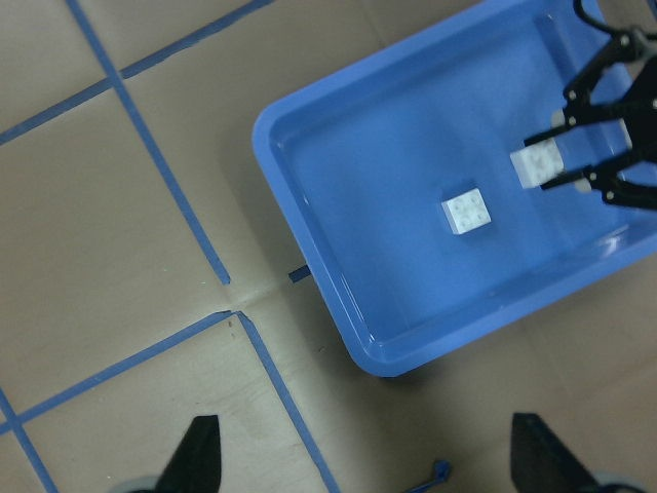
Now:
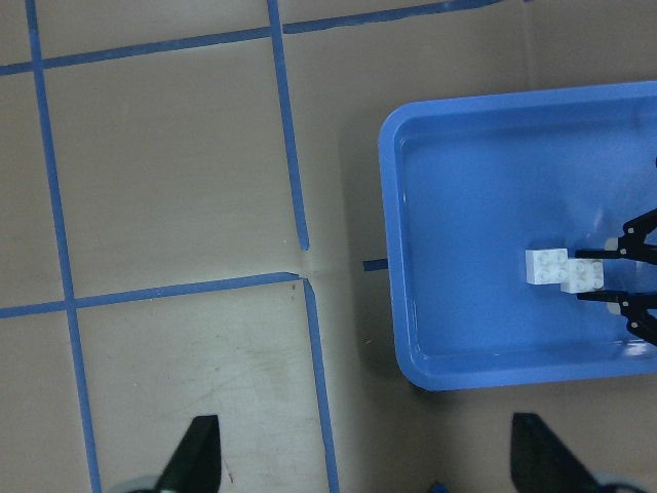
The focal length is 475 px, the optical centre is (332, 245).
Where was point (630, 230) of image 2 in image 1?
moved
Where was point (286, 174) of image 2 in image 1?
[180, 216]
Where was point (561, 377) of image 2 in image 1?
[515, 316]
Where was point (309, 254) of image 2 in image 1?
[233, 286]
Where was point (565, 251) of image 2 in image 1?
[476, 191]
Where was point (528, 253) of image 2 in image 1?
[444, 205]
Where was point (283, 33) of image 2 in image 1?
[123, 79]
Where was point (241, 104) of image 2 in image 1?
[109, 163]
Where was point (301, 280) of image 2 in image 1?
[235, 315]
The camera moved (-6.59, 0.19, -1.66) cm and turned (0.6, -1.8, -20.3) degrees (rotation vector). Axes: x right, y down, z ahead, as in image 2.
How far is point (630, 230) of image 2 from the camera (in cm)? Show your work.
Match in image 1: it moved, so can't triangulate
Depth ≈ 41.3 cm
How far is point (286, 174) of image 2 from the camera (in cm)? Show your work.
Match in image 1: (180, 216)
Lens distortion: small
Corrected for the turn = (180, 216) rotated by (-0.6, 1.8, 20.3) degrees = (215, 173)
Disparity in x = 215 - 286 = -71 px
Pixels from centre = 215 - 332 = -117 px
Depth = (focal length · move right - pixels from centre · move ahead) / disparity = (475 · (-6.59) - (-117) · (-1.66)) / (-71) = (-3130.25 - 194.22) / (-71) = -3324.47 / (-71) = 46.8 cm
